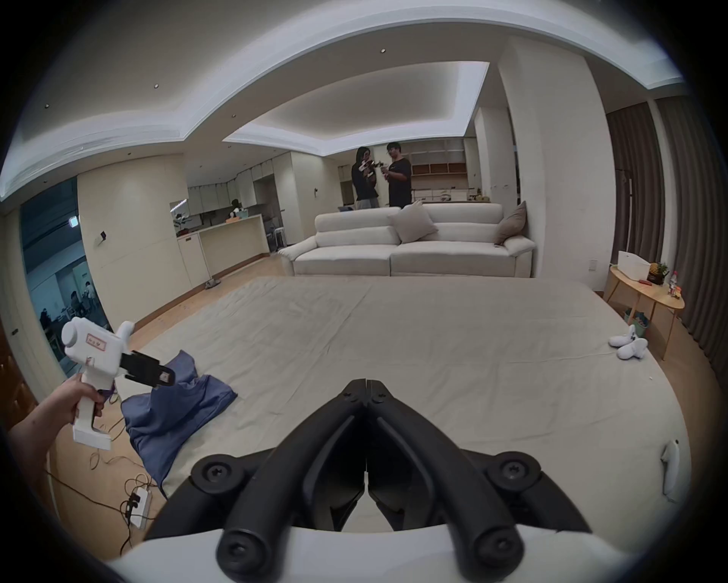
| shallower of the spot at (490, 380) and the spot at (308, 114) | spot at (490, 380) |
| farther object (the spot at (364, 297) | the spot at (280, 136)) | spot at (280, 136) |
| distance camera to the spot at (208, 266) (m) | 3.2 |
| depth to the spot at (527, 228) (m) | 1.6 |
